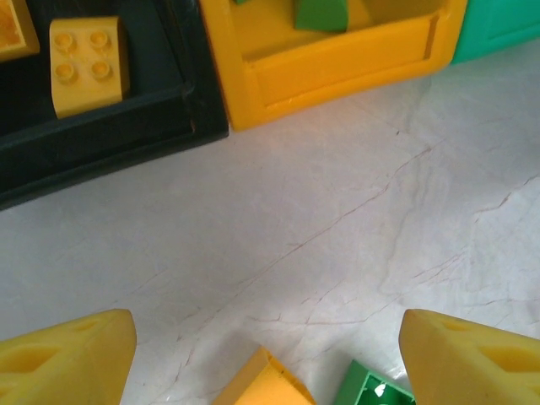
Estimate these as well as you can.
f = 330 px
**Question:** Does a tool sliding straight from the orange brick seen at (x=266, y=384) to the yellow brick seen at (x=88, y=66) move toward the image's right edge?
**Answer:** no

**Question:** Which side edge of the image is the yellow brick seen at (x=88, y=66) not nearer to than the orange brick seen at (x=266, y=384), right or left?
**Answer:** right

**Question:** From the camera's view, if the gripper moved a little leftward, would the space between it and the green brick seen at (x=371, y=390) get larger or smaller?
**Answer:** larger

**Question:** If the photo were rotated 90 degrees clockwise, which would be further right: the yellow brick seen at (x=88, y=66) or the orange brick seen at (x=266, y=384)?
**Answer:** the yellow brick

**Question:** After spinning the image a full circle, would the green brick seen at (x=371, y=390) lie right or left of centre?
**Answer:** right

